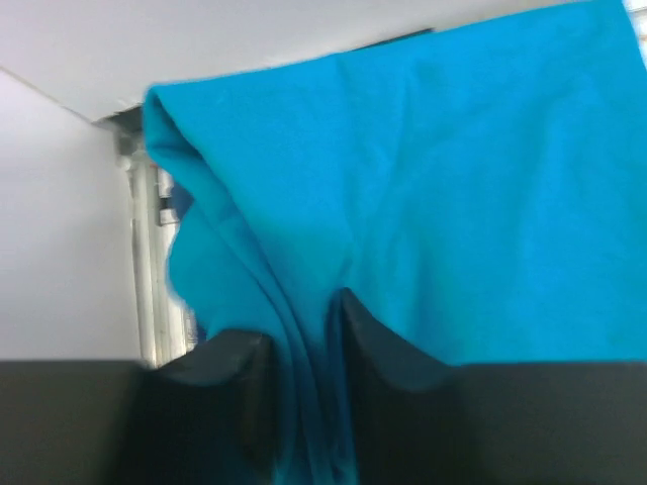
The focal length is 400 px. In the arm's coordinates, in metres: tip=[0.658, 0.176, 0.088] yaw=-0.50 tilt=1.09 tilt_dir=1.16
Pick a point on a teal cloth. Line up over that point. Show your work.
Teal cloth: at (304, 334)
Where the gripper would land: (311, 294)
Error right in the picture: about 0.003 m
Error up in the picture: about -0.014 m
Picture right, in the arm's axes = (cos(yaw), sin(yaw)) = (cos(-0.50), sin(-0.50)) = (0.878, -0.479)
Picture up, in the arm's axes = (-sin(yaw), cos(yaw)) = (0.479, 0.878)
Move = error right * picture right + error up * picture up = 0.003 * (0.878, -0.479) + (-0.014) * (0.479, 0.878) = (-0.004, -0.014) m
New position = tip + move = (0.658, 0.176) + (-0.004, -0.014) = (0.654, 0.162) m
Distance to move = sqrt((-0.004)^2 + (-0.014)^2) = 0.015 m
Lined up before moving (within 0.02 m)? 0.015 < 0.02, so yes
